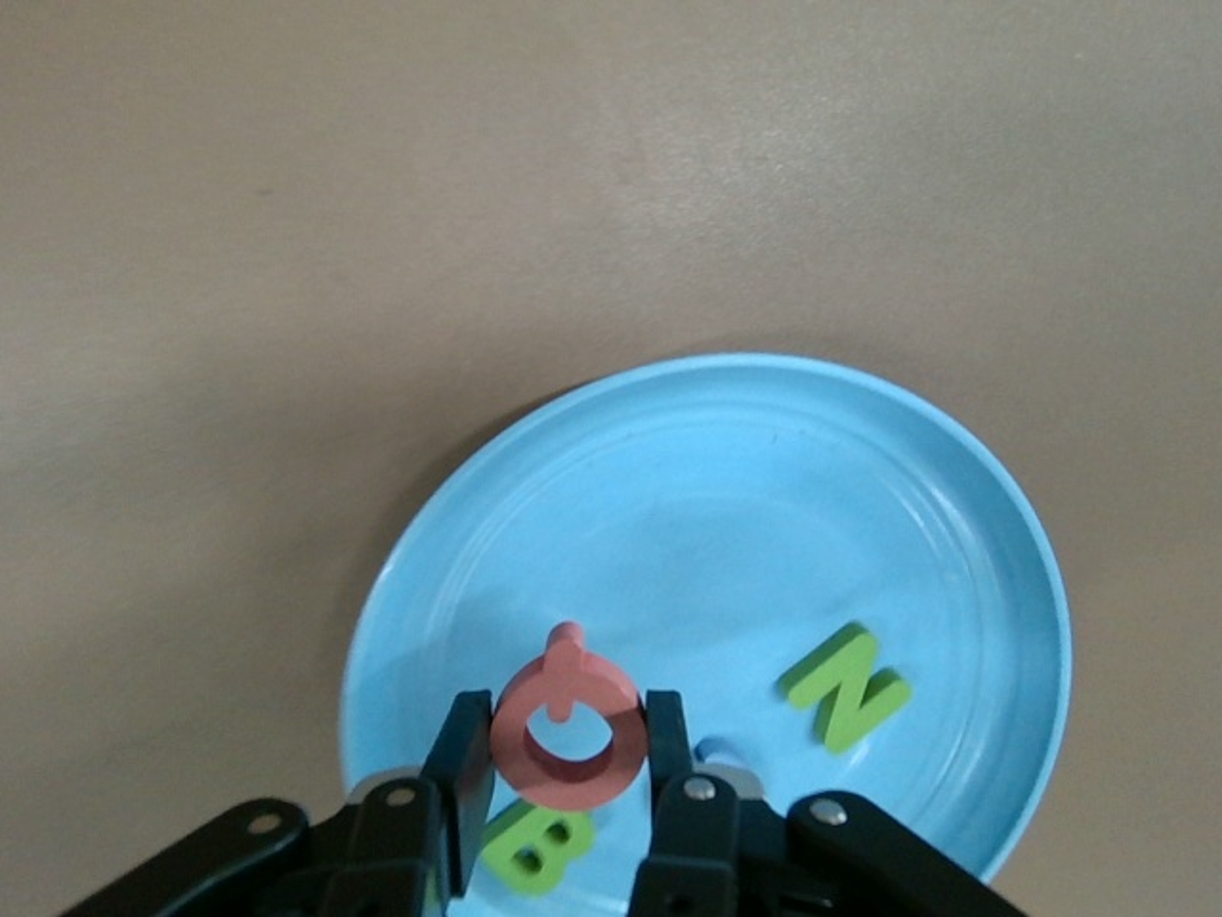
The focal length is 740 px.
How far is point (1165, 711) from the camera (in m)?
0.244
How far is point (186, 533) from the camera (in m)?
0.195
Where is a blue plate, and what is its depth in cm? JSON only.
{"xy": [718, 511], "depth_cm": 20.7}
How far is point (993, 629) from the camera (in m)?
0.216
